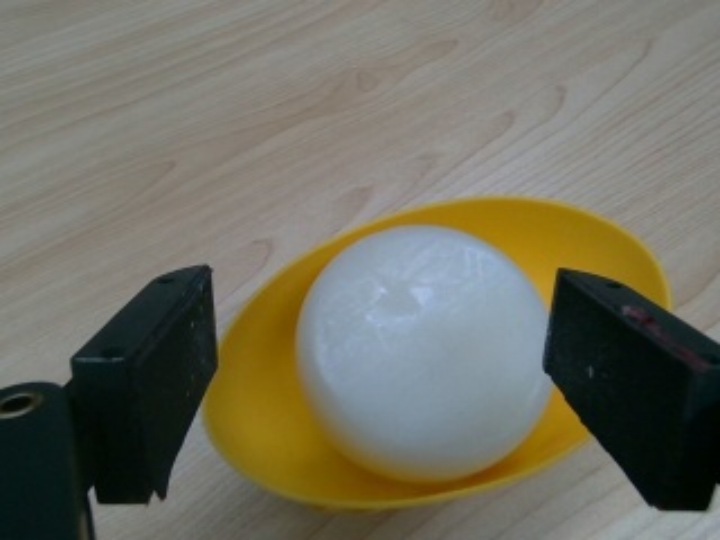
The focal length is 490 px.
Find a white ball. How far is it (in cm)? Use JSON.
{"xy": [424, 347], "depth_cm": 11.5}
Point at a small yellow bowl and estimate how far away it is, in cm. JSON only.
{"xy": [574, 237], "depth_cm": 14.5}
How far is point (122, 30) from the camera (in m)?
0.27
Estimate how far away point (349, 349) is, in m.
0.12
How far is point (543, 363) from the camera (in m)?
0.12
